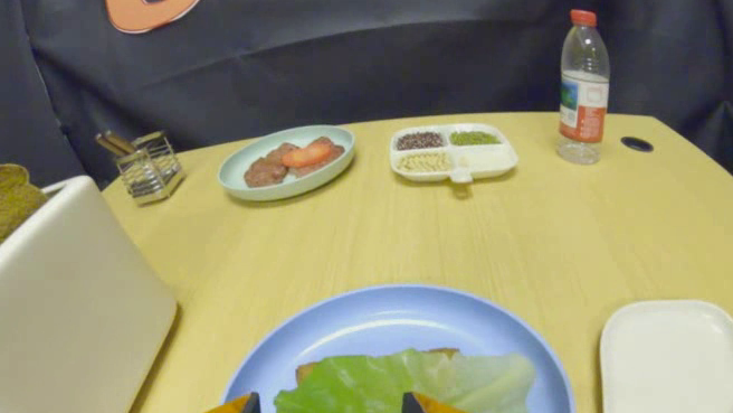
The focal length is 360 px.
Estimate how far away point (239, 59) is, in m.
0.671
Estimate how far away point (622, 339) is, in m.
0.180
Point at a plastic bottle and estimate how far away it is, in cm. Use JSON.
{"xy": [586, 54], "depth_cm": 28.5}
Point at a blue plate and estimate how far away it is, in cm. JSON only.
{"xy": [378, 320], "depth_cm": 24.6}
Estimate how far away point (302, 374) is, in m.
0.209
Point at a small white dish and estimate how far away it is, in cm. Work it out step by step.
Position in the image: (298, 135)
Edge pixels: (221, 183), (355, 143)
Size in the image = sqrt((355 - 221)**2 + (183 - 143)**2) = 140 px
True size ~ 20.7 cm
Depth = focal length * true size / size in the image = 360 * 20.7 / 140 = 53.2 cm
